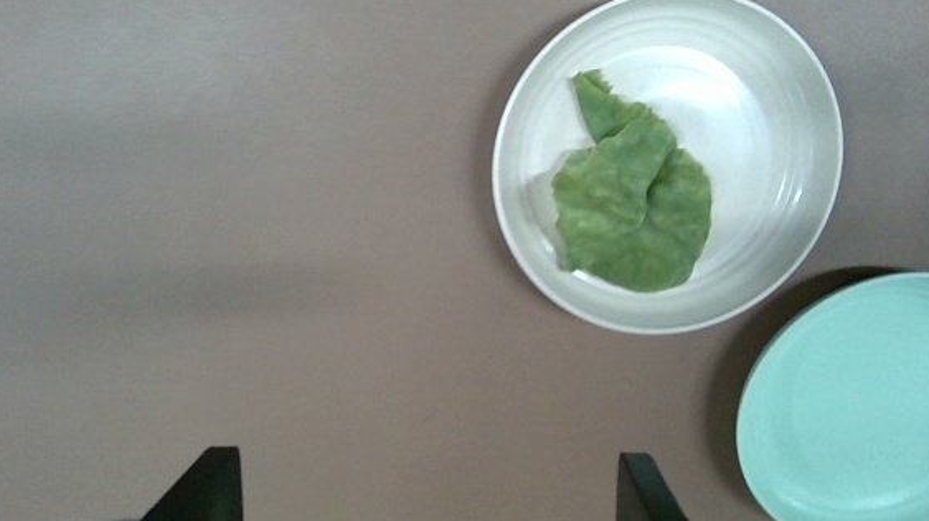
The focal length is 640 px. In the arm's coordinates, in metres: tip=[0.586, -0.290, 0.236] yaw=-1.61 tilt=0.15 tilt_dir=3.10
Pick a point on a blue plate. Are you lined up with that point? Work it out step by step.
Blue plate: at (867, 416)
Going straight down, the gripper lands at: (453, 250)
Error right in the picture ≈ 0.274 m
Error up in the picture ≈ -0.120 m
Picture right, in the arm's axes = (cos(yaw), sin(yaw)) = (cos(-1.61), sin(-1.61)) = (-0.039, -0.999)
Picture up, in the arm's axes = (-sin(yaw), cos(yaw)) = (0.999, -0.039)
Move = error right × picture right + error up × picture up = 0.274 × (-0.039, -0.999) + (-0.120) × (0.999, -0.039) = (-0.131, -0.269) m
Target = tip + move = (0.586, -0.290) + (-0.131, -0.269) = (0.455, -0.559) m
Length of the move = √((-0.131)² + (-0.269)²) = 0.299 m
Lined up (within 0.02 m)? 0.299 ≥ 0.02, so no
